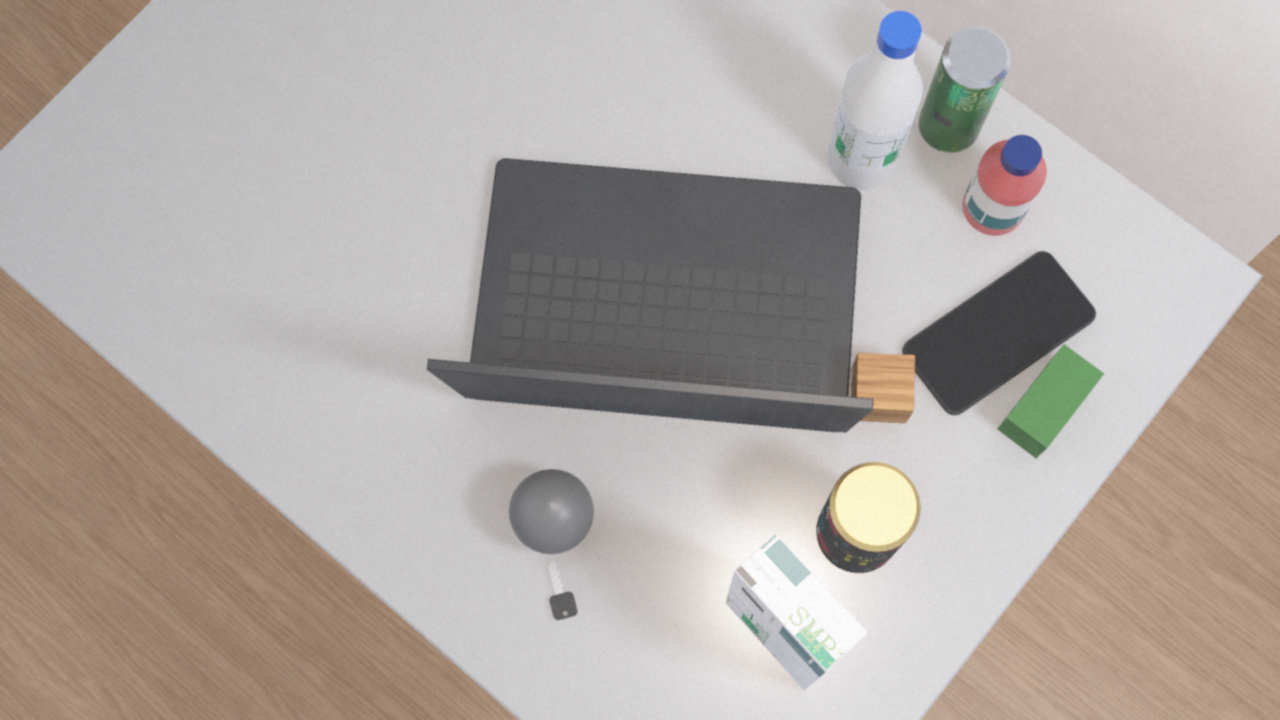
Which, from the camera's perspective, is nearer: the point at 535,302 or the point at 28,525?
the point at 535,302

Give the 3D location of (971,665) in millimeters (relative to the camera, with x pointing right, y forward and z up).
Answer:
(411, 1962, -379)

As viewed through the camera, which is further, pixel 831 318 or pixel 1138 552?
pixel 1138 552

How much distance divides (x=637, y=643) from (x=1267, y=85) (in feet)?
2.480

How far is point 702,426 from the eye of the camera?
129.0 centimetres

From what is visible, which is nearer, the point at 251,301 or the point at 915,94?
the point at 915,94

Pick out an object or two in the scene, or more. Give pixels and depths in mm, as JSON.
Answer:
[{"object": "laptop", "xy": [666, 296], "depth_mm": 1308}, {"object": "box", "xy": [792, 612], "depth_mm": 1067}]

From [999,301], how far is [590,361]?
13.41 inches

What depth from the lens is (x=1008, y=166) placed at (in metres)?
1.228

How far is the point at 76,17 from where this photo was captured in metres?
2.226

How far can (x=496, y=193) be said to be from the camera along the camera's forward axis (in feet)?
4.381

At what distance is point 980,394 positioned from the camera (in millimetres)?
1285

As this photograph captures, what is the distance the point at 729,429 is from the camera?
1.289 meters

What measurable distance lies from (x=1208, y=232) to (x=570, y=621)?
0.868 metres

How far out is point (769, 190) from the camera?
1332 mm

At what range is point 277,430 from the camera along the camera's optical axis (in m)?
1.295

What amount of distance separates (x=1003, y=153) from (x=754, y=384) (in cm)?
26.7

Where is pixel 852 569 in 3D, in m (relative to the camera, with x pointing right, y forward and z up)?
(0.166, 1.234, -0.163)
